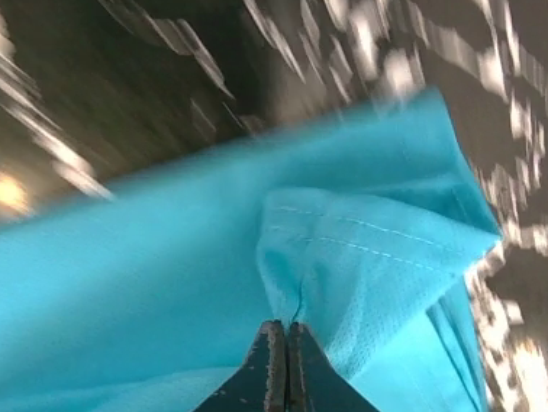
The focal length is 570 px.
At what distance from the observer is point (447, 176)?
0.680 ft

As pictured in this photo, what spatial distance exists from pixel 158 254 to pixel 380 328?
0.270 feet

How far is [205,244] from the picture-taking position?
206 mm

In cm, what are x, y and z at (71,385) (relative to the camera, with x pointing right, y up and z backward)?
(-7.6, -6.7, -20.9)

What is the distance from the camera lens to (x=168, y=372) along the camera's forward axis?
0.694 ft

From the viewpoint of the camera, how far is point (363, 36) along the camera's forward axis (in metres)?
0.195

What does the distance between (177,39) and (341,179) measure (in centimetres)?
7.2

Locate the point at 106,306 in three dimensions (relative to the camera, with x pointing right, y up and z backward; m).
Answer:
(-0.061, -0.037, -0.206)

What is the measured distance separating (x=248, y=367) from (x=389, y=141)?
120mm

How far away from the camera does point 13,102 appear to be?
0.612ft

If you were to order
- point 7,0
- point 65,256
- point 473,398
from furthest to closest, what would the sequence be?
1. point 473,398
2. point 65,256
3. point 7,0

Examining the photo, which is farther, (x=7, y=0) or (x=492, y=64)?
(x=492, y=64)

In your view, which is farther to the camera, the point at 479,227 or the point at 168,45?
the point at 479,227

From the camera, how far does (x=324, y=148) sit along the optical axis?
0.202 metres

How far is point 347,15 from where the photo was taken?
0.192 metres

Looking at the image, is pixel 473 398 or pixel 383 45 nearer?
pixel 383 45

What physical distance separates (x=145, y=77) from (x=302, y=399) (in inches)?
5.17

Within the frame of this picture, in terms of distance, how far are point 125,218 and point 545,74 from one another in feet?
0.521

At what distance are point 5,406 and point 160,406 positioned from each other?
57mm

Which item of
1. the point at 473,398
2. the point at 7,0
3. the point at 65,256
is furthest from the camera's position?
the point at 473,398

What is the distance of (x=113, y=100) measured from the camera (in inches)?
7.50

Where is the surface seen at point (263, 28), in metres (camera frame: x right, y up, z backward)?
(-0.003, 0.057, -0.190)

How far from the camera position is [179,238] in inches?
8.04
